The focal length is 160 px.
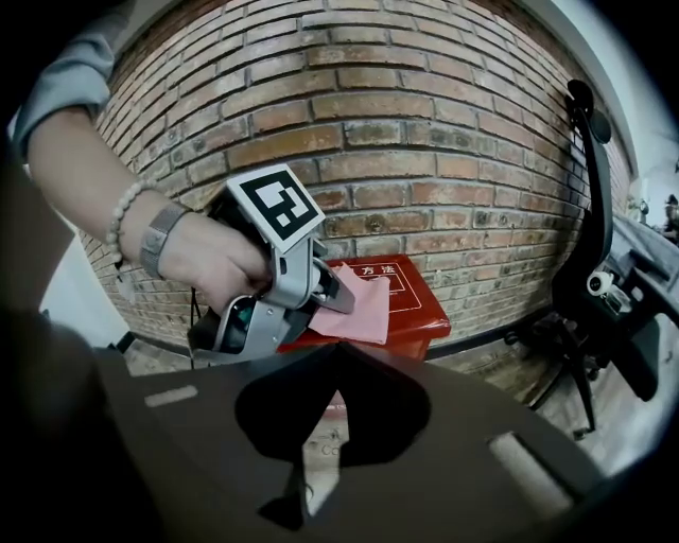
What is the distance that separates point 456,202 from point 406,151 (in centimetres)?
16.5

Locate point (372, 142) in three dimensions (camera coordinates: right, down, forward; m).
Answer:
(0.062, -0.238, 0.258)

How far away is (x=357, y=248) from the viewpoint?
1.206 feet

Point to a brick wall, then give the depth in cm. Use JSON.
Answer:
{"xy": [403, 128], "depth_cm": 24.1}

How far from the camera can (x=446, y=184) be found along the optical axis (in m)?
0.291

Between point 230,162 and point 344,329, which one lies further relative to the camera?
point 230,162

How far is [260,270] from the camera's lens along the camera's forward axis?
0.392 feet

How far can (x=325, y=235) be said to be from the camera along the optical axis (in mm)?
351

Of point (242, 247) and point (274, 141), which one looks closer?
point (242, 247)

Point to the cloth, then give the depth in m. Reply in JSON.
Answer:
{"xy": [362, 309], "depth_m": 0.217}

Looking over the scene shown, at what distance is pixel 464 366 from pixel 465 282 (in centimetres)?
46.0

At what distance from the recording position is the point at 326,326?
19.0 cm

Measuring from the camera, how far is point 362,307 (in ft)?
0.720

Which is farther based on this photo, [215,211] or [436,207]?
[436,207]

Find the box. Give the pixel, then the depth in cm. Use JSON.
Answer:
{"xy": [414, 309], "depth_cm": 22.0}

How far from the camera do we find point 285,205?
0.118 meters

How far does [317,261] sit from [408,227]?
0.275 metres

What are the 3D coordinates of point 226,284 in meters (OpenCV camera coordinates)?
(-0.085, 0.013, 0.104)

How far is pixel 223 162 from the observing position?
26.1 cm

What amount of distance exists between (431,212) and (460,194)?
0.088 meters
